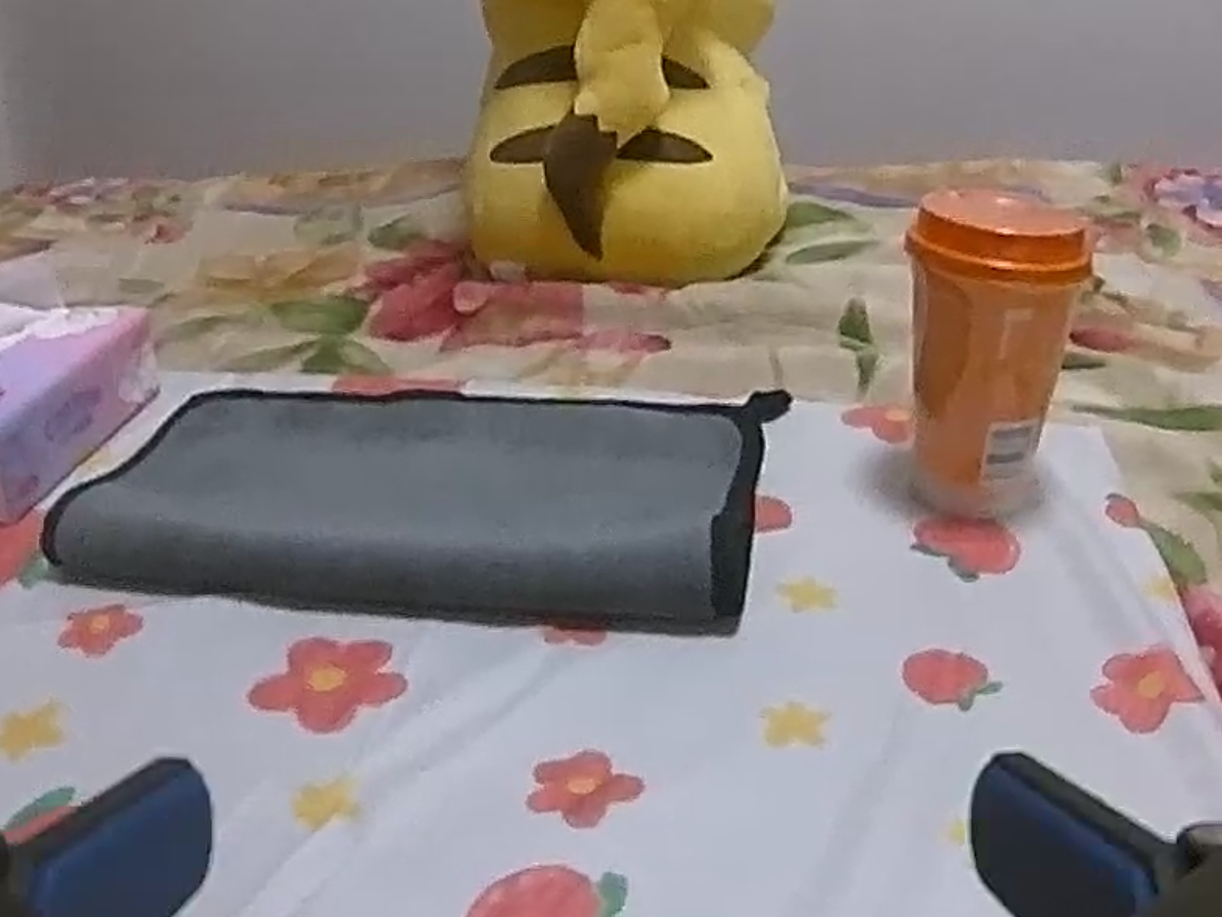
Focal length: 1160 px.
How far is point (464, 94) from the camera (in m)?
1.813
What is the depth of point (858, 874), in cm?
32.6
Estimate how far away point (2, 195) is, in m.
1.070
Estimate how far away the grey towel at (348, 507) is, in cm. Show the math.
Real span: about 31.0 cm
Edge pixels: (57, 506), (754, 510)
Span in pixels = sqrt((754 - 57)^2 + (510 - 506)^2) = 697 px
Distance from the camera = focal length * real span / span in pixels = 1160 * 31.0 / 697 = 51.6 cm
